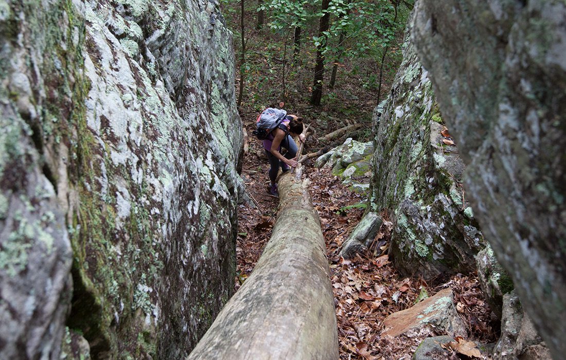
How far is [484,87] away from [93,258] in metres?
1.94

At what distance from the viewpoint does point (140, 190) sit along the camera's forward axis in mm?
2738

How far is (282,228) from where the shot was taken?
5289 mm

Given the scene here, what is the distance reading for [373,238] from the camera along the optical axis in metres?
5.45

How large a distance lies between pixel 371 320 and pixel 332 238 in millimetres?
2383

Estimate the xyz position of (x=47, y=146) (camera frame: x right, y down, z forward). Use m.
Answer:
(-0.90, -0.13, 1.40)

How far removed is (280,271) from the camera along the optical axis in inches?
136

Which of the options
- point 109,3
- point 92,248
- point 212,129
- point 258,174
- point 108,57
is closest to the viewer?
point 92,248

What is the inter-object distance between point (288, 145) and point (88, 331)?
6607 millimetres

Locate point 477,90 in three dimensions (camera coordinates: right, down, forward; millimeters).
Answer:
(643, -295, 1209)

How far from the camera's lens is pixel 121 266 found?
7.36ft

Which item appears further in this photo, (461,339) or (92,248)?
(461,339)

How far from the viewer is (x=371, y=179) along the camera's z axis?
729cm

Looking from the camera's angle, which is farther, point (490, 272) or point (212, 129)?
point (212, 129)

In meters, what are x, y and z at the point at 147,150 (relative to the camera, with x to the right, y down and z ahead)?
(-1.12, -0.25, 3.04)

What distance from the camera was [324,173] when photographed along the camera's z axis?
9.30 metres

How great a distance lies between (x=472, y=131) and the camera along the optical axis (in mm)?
1275

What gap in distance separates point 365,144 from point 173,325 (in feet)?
25.8

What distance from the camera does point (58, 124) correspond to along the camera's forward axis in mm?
1562

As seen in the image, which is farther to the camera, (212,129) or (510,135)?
(212,129)

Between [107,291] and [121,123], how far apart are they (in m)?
1.34

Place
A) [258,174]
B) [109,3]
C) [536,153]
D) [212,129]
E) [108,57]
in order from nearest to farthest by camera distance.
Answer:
1. [536,153]
2. [108,57]
3. [109,3]
4. [212,129]
5. [258,174]

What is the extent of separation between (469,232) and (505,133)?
10.6 feet
